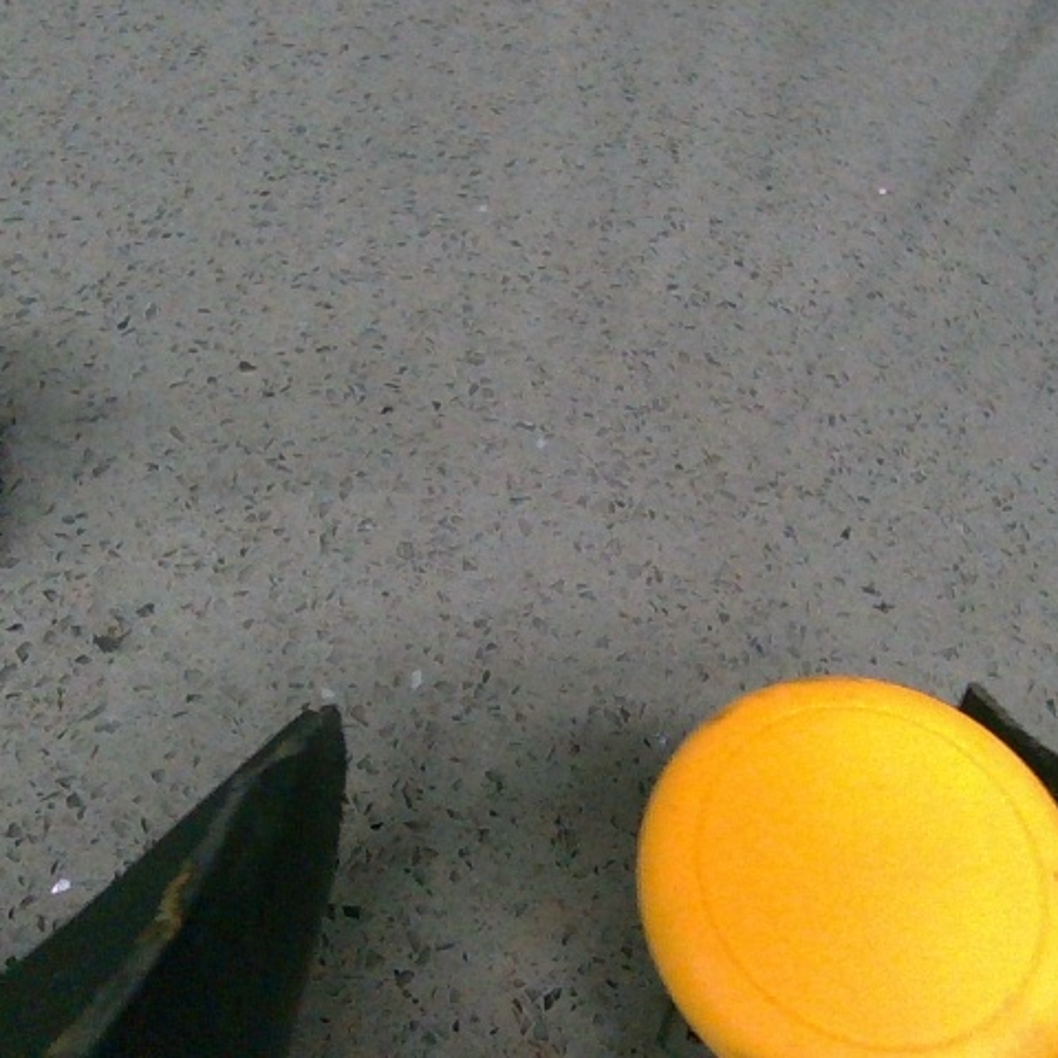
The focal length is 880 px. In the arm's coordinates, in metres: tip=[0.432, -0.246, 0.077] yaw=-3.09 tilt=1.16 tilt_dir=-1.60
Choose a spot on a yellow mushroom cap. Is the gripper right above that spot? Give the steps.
Yellow mushroom cap: at (869, 871)
Where the gripper would land: (545, 847)
Error right in the image ≈ 0.013 m
Error up in the image ≈ -0.023 m
Image right, in the arm's axes = (cos(yaw), sin(yaw)) = (cos(-3.09), sin(-3.09)) = (-0.999, -0.052)
Image up, in the arm's axes = (-sin(yaw), cos(yaw)) = (0.052, -0.999)
Move = error right × image right + error up × image up = 0.013 × (-0.999, -0.052) + (-0.023) × (0.052, -0.999) = (-0.014, 0.022) m
Goal = tip + move = (0.432, -0.246) + (-0.014, 0.022) = (0.418, -0.224) m
Length of the move = √((-0.014)² + 0.022²) = 0.026 m
Lined up (within 0.02 m)? 0.026 ≥ 0.02, so no
